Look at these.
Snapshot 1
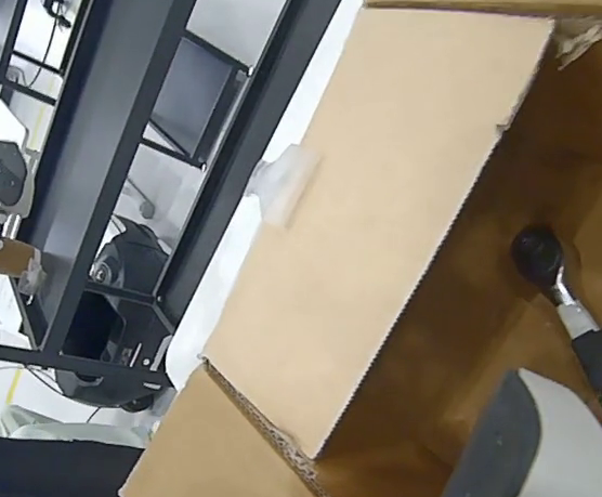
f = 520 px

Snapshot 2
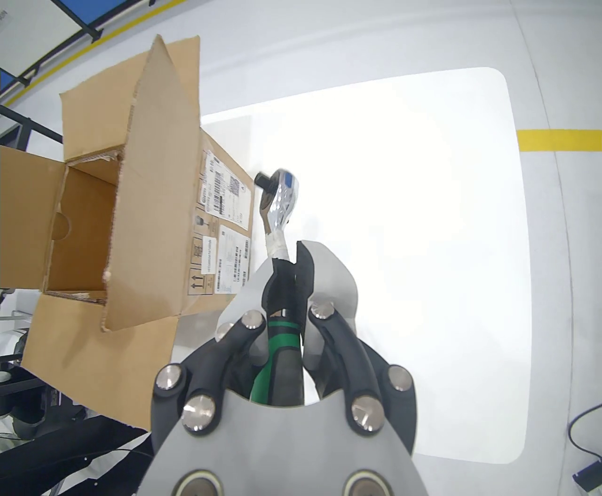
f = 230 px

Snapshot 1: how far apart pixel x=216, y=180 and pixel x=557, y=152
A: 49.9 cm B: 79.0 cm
B
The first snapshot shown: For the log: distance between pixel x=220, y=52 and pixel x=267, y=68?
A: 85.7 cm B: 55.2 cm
A
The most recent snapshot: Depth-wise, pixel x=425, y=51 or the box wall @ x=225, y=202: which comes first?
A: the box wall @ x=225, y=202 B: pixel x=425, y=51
A
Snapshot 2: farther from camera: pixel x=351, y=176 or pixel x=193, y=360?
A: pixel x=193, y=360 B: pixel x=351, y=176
B
